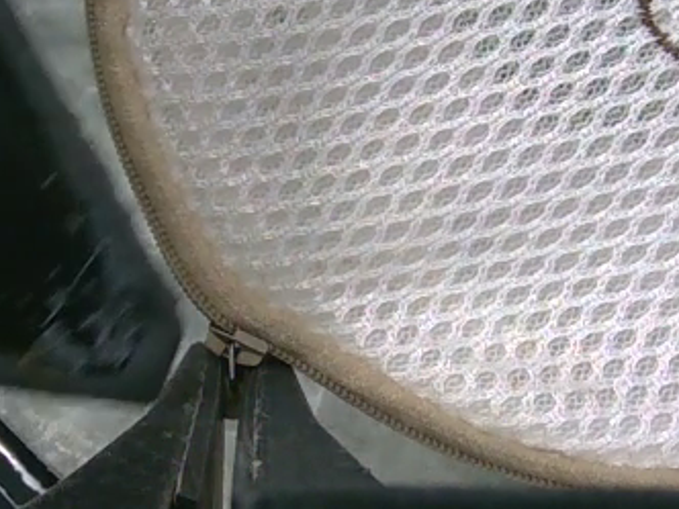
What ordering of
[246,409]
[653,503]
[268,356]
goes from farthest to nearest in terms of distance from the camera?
[268,356] > [246,409] > [653,503]

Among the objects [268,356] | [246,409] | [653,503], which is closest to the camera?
[653,503]

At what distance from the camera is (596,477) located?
12.8 cm

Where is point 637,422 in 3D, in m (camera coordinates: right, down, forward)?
(0.042, 0.024, 0.129)

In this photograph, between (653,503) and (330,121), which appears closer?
(653,503)

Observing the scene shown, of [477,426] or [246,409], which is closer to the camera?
[246,409]

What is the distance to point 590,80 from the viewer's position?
134mm

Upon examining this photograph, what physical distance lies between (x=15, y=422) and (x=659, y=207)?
0.198m

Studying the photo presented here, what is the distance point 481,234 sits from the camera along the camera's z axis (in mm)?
136

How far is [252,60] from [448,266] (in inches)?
1.74

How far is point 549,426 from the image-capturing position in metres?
0.130

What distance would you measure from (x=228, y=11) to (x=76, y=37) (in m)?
0.162

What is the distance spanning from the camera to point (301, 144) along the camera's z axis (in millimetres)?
138

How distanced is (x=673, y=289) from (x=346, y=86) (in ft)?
0.186

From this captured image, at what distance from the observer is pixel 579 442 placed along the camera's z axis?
0.129 m

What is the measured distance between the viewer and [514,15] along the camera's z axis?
0.136 meters

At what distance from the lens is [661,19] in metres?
0.133

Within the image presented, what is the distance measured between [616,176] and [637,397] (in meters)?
0.032

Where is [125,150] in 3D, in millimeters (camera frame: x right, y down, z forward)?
(-33, -16, 136)

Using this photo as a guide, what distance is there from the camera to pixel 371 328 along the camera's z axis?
0.132 meters

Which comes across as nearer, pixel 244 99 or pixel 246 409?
pixel 246 409

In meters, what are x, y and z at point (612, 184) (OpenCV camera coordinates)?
(0.040, -0.010, 0.134)

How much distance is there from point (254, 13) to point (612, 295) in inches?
2.72
